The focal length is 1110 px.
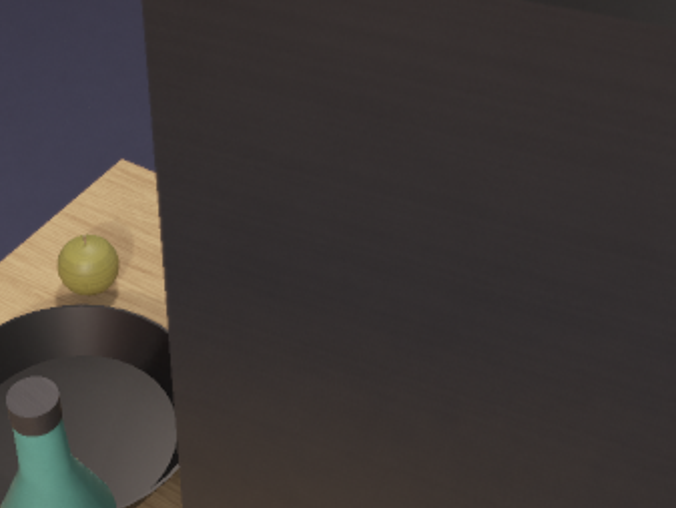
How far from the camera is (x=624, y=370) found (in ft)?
1.09

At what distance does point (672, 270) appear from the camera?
303 mm

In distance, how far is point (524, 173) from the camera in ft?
0.98

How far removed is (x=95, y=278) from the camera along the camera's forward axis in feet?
3.50

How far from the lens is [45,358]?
1028 mm

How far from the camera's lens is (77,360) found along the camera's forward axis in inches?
40.60

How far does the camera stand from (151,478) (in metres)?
0.94

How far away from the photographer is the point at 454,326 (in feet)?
1.13

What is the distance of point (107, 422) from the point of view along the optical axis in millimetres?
979
